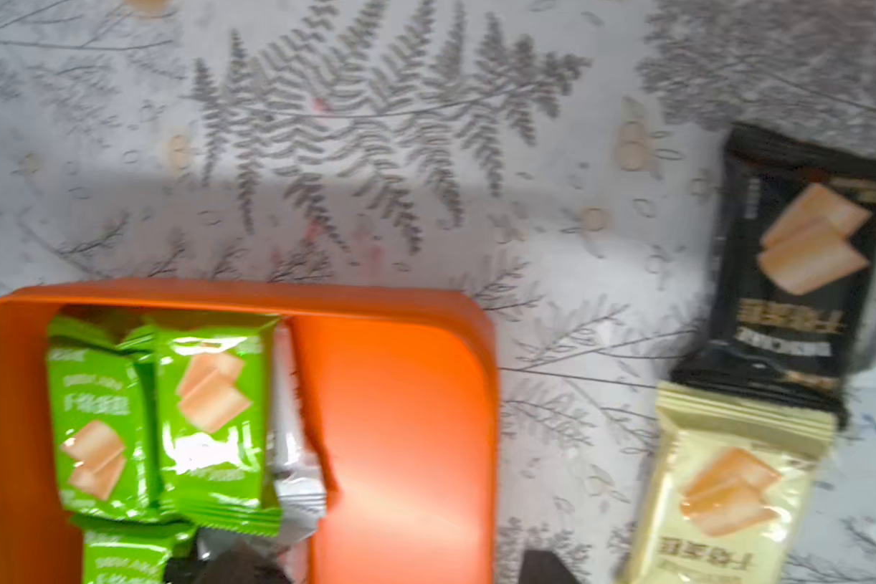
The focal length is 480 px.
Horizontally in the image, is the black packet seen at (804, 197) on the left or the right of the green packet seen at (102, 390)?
right

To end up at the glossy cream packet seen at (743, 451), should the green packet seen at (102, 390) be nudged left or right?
right

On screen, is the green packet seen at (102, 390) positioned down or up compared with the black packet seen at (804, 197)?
down

